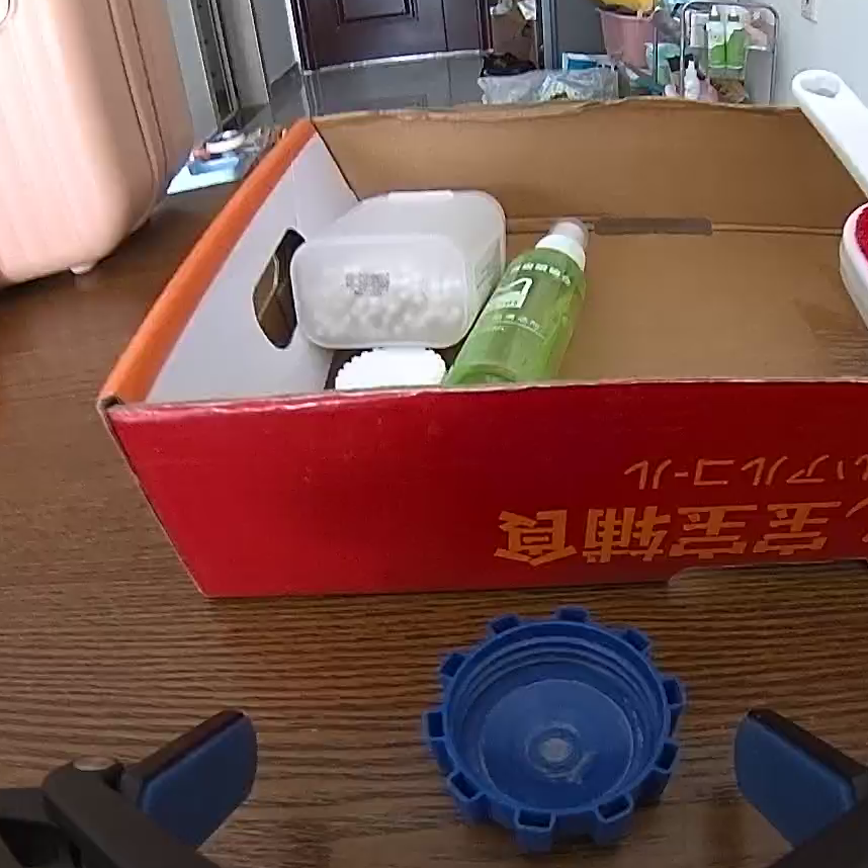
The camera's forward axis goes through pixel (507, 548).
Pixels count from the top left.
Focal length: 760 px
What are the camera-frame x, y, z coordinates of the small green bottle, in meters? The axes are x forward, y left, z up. 0.234, -0.007, 0.063
